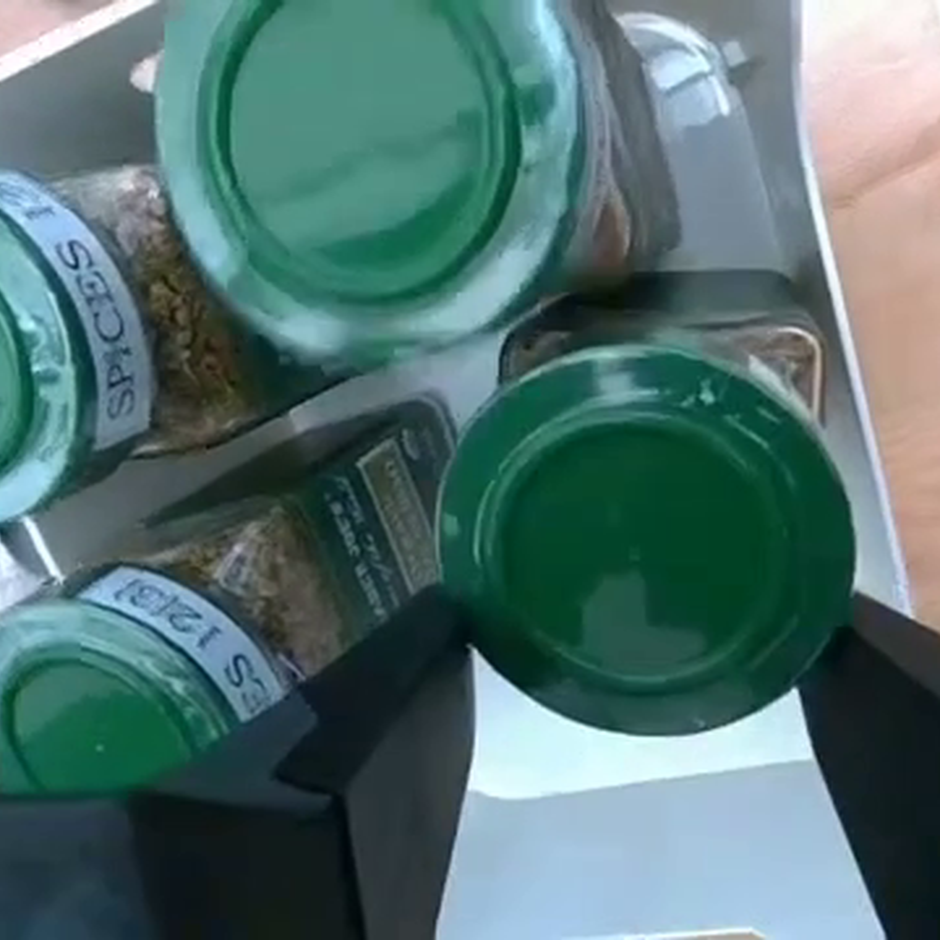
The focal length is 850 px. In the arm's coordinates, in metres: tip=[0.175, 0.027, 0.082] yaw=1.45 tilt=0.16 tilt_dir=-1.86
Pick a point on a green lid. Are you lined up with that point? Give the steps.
Green lid: pixel (492, 614)
Where the gripper would land: (625, 626)
Offset right in the picture ≈ -0.013 m
Offset up in the picture ≈ 0.009 m
Picture right, in the arm's axes = (cos(yaw), sin(yaw)) = (cos(1.45), sin(1.45)) = (0.121, 0.993)
Picture up, in the arm's axes = (-sin(yaw), cos(yaw)) = (-0.993, 0.121)
Move = offset right × picture right + offset up × picture up = -0.013 × (0.121, 0.993) + 0.009 × (-0.993, 0.121) = (-0.011, -0.012) m
Goal = tip + move = (0.175, 0.027) + (-0.011, -0.012) = (0.164, 0.015) m
Distance to move = √((-0.011)² + (-0.012)²) = 0.016 m
Lined up (within 0.02 m)? 0.016 < 0.02, so yes
